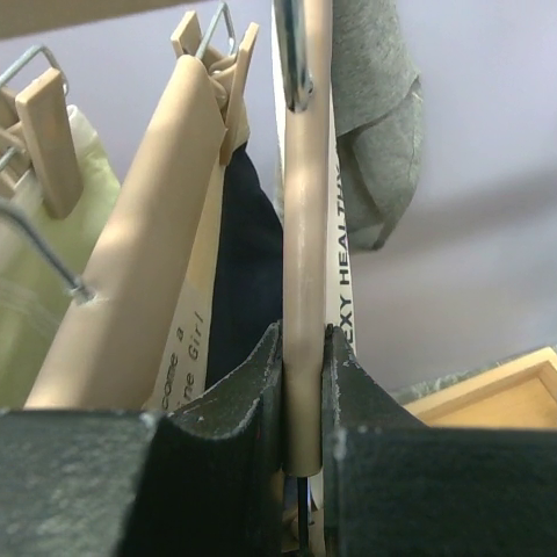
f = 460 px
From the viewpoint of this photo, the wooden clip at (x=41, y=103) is 14.2 centimeters away.
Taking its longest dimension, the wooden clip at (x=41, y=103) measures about 5.0 centimeters.
